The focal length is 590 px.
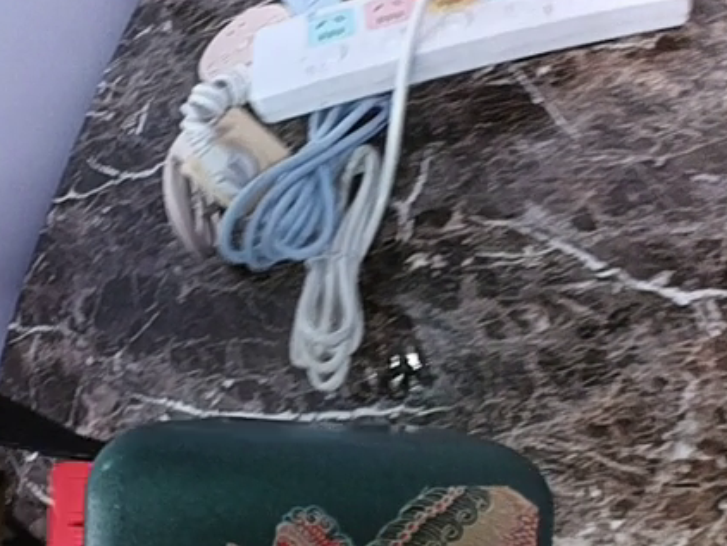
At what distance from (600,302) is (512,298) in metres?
0.05

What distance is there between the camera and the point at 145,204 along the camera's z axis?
544 millimetres

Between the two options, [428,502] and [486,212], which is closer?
[428,502]

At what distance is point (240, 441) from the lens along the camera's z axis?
65 millimetres

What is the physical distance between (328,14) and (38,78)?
1.542 ft

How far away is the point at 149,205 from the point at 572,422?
1.389ft

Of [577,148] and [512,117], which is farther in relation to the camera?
[512,117]

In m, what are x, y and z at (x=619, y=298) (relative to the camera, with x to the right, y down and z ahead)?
(0.146, 0.015, 0.317)

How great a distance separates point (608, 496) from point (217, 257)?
1.120 feet

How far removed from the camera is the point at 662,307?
0.30 metres

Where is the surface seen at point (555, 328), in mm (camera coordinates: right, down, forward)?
(111, 32, 330)

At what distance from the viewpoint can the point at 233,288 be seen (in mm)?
455

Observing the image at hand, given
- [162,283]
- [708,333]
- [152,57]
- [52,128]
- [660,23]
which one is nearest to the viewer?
[708,333]

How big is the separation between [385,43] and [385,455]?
0.33m

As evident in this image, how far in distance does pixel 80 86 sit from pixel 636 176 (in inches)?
26.92

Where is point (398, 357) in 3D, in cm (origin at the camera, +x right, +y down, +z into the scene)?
(2.3, 5.3, 37.2)

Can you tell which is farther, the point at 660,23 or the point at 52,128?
the point at 52,128

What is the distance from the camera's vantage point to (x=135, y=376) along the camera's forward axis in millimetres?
479

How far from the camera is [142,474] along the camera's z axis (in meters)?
0.06

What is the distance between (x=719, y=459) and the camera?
0.26m

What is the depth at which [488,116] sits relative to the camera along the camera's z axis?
393mm

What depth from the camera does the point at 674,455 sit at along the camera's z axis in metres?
0.28

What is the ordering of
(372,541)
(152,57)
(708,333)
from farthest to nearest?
(152,57) → (708,333) → (372,541)
